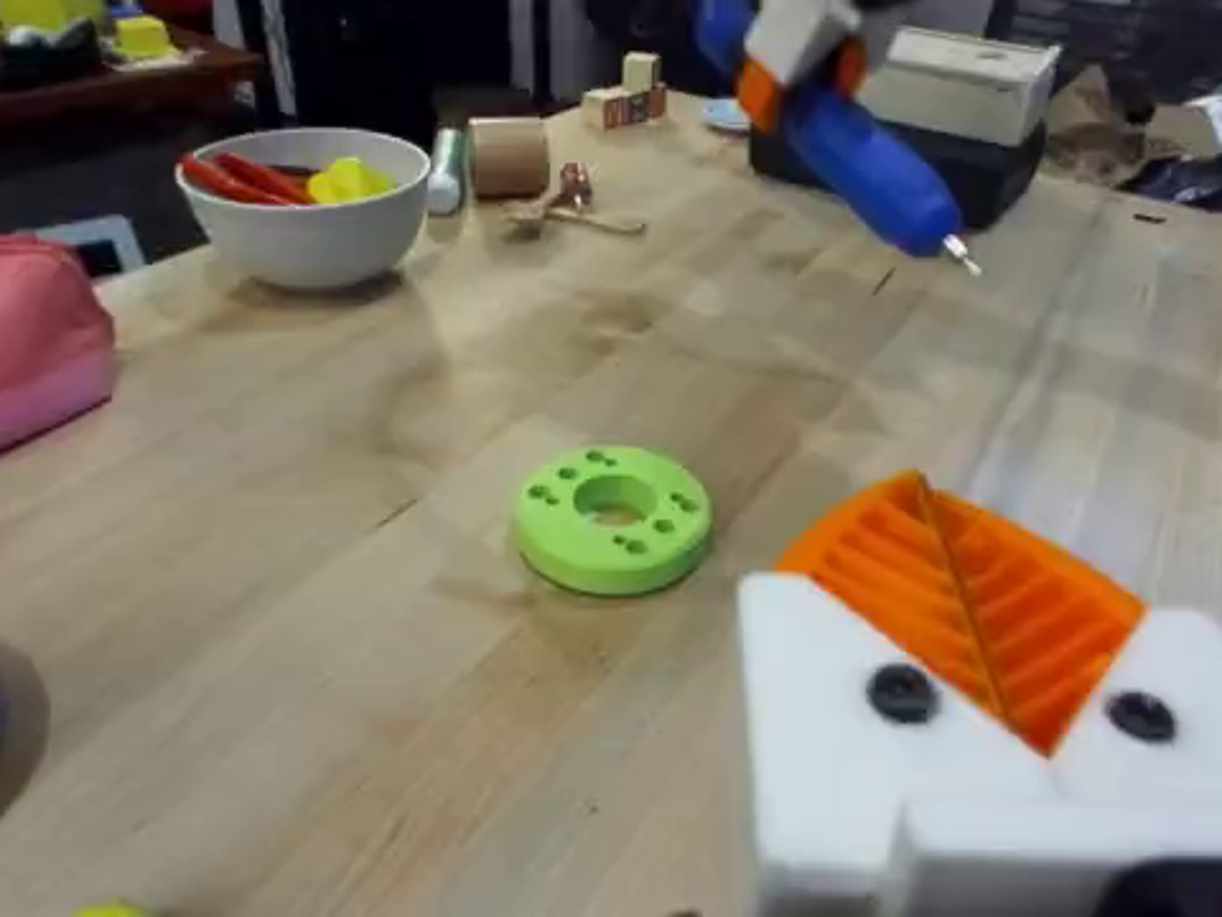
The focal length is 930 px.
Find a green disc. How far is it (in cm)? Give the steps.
Position in the image: (614, 518)
Edge pixels: (515, 520), (709, 520)
Span in pixels = 709 − 515 = 194 px
Physical span ≈ 8.5 cm
Distance from the camera = focal length × physical span ÷ span in pixels = 930 × 8.5 ÷ 194 = 40.7 cm
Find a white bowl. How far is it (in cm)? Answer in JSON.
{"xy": [322, 245], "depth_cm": 55.9}
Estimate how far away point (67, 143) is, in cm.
312.5
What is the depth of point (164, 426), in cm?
48.0
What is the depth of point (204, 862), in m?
0.294
